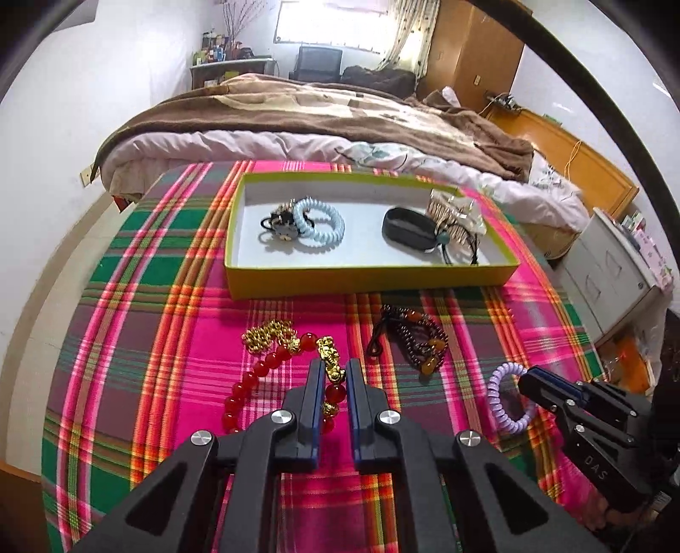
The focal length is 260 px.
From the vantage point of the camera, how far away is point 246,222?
0.25 metres

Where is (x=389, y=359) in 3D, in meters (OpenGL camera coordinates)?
(0.037, -0.044, -0.178)

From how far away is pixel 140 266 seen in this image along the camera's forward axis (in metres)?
0.19

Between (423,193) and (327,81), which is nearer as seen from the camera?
(423,193)

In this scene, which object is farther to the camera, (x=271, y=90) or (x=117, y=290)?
(x=271, y=90)

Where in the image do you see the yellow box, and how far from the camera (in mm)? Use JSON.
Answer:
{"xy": [369, 278], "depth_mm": 196}

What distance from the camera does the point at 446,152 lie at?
751mm

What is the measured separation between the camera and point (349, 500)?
0.12m

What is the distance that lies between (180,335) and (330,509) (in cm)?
15.0

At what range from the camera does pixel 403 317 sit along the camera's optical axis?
0.611 ft

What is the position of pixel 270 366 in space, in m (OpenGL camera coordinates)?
(-0.038, -0.039, -0.143)

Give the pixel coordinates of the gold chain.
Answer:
(265, 333)

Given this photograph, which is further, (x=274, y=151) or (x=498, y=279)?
(x=274, y=151)

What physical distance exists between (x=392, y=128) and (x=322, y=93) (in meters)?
0.53

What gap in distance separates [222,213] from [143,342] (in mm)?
162

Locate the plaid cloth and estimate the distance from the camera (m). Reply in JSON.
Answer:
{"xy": [140, 340], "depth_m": 0.150}

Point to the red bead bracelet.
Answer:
(260, 374)

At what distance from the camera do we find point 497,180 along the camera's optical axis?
687 mm

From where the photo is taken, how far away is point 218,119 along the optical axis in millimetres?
564

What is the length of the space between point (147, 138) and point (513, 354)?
83.8cm

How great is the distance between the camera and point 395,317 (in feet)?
0.61
